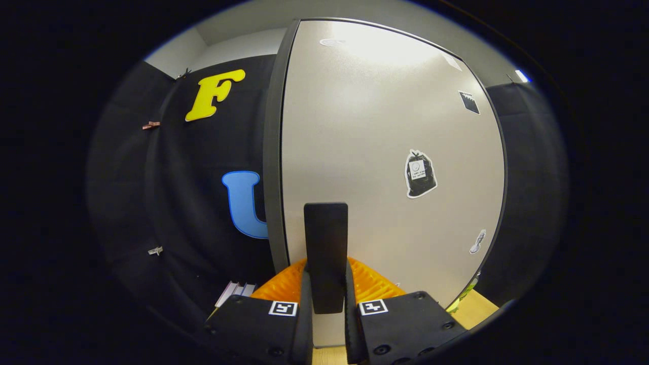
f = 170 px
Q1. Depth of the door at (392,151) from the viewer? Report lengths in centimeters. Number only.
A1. 14.5

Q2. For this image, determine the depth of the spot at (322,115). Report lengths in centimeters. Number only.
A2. 13.6

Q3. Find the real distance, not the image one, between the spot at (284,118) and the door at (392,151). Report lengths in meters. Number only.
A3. 0.106

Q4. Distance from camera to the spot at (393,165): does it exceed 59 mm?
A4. Yes

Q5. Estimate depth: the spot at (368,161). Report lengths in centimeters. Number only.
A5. 14.4

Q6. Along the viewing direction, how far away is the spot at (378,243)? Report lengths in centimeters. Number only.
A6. 15.2

